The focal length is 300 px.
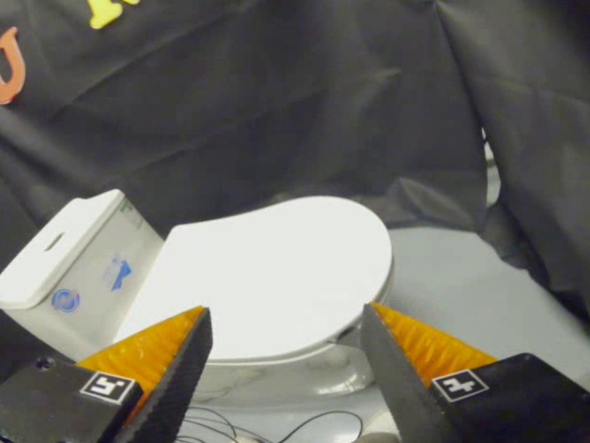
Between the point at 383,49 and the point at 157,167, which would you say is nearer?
the point at 383,49

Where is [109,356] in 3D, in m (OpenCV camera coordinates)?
(-0.073, 0.065, 0.093)

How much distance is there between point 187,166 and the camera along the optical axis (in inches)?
41.50

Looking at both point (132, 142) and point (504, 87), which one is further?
point (132, 142)

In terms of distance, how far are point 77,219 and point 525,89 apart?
40.77 inches

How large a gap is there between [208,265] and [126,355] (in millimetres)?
411

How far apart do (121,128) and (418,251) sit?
3.824ft

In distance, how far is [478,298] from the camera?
0.707m

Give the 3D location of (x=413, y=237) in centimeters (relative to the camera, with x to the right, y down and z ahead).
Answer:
(42.2, 7.3, 102.3)

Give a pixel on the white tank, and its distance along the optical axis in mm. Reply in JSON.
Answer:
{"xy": [80, 272], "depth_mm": 426}

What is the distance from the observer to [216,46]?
2.484ft

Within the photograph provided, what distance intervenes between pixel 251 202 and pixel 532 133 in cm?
99.0

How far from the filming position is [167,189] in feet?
3.689

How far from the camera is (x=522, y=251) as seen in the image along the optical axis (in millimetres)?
719

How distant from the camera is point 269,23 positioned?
2.349 feet

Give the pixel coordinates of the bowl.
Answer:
(301,377)

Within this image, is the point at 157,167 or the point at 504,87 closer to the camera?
the point at 504,87

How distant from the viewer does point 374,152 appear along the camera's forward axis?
0.989 m

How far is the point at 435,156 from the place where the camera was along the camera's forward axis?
90.7cm
